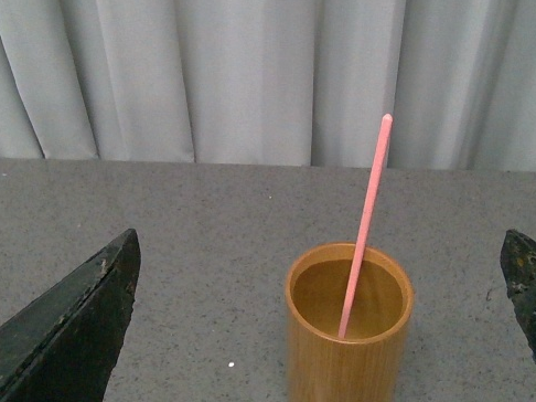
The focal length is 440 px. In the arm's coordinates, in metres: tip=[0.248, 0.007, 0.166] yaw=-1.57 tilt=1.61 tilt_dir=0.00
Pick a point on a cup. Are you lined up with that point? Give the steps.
Cup: at (355, 368)
Spot straight below the gripper: below the picture
Error right in the picture ≈ 0.035 m
Error up in the picture ≈ 0.092 m
Picture right, in the arm's axes = (cos(yaw), sin(yaw)) = (cos(-1.57), sin(-1.57)) = (0.001, -1.000)
Picture up, in the arm's axes = (-sin(yaw), cos(yaw)) = (1.000, 0.001)
Move = error right * picture right + error up * picture up = 0.035 * (0.001, -1.000) + 0.092 * (1.000, 0.001) = (0.092, -0.035) m
Goal = tip + move = (0.248, 0.007) + (0.092, -0.035) = (0.340, -0.028) m
Distance to move = sqrt(0.092^2 + (-0.035)^2) = 0.098 m
Lined up (within 0.02 m)? 0.098 >= 0.02, so no
